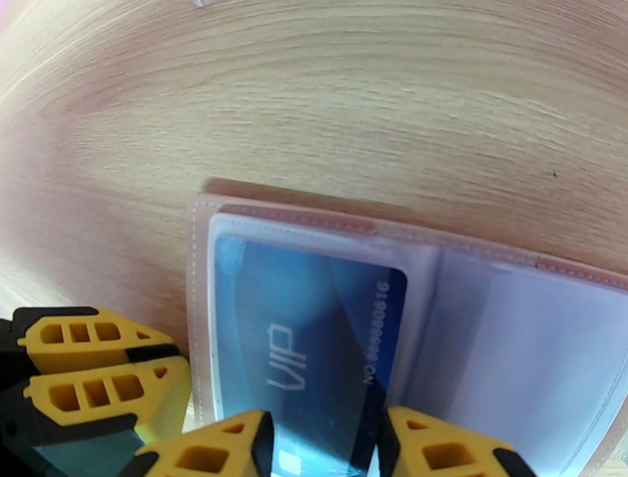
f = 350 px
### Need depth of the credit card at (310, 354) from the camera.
0.091 metres.

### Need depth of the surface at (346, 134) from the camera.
0.089 metres.

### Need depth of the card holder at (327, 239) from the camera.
0.087 metres.

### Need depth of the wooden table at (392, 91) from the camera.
0.083 metres.

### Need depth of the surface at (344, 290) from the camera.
0.085 metres.

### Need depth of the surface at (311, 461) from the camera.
0.098 metres.

